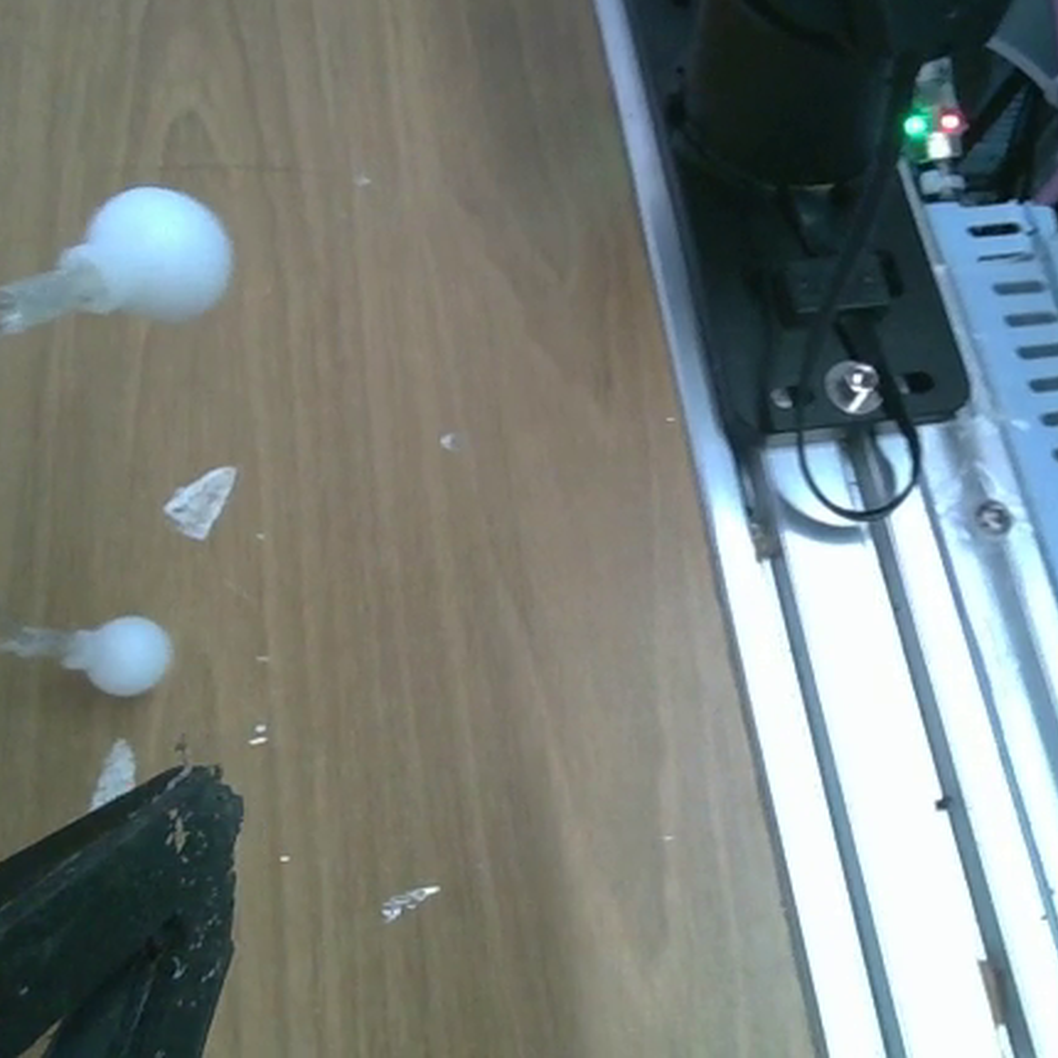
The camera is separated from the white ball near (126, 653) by 210 millimetres.
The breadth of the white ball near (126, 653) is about 21 millimetres.
